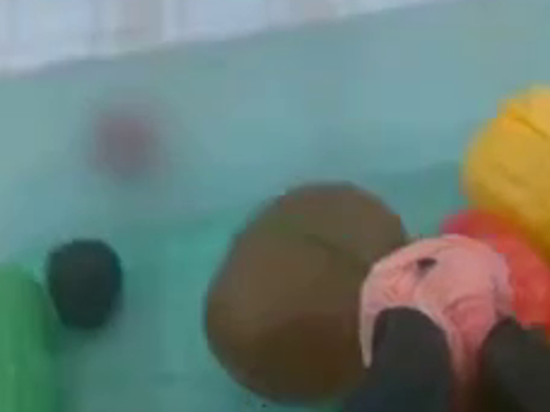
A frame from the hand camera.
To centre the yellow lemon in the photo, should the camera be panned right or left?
Right
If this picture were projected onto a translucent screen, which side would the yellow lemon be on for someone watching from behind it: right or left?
Left
